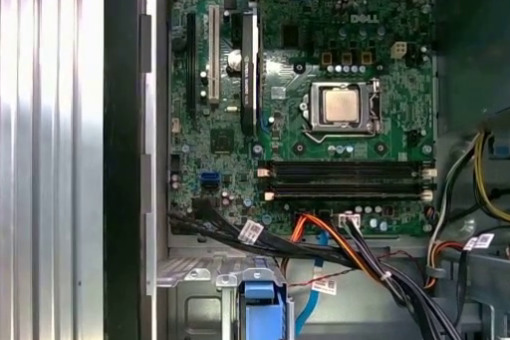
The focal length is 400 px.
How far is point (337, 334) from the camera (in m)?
0.382
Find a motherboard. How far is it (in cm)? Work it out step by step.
Position in the image: (302, 77)
Edge pixels: (170, 102), (433, 102)
Span in the image = 433 - 170 = 263 px
Physical span ≈ 24.4 cm
Depth = focal length * physical span / span in the image = 400 * 24.4 / 263 = 37.1 cm
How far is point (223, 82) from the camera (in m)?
0.362
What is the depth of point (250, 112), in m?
0.296
